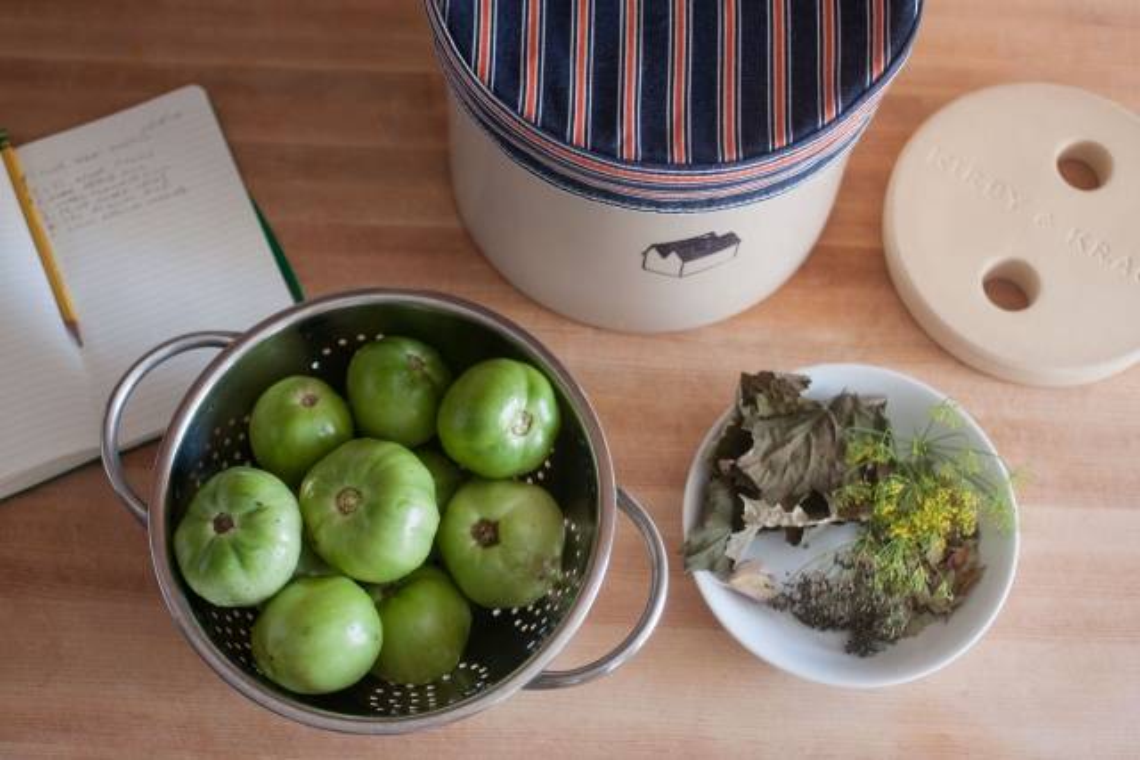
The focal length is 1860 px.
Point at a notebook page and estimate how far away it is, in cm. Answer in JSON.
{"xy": [152, 242], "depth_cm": 121.8}
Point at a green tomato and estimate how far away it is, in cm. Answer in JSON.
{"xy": [371, 509], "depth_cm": 99.1}
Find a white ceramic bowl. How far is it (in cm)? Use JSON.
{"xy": [788, 557], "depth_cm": 115.6}
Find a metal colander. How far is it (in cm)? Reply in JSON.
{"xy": [328, 355], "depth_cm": 109.4}
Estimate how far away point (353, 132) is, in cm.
125.6
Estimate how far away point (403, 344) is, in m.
1.065
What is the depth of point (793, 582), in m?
1.145
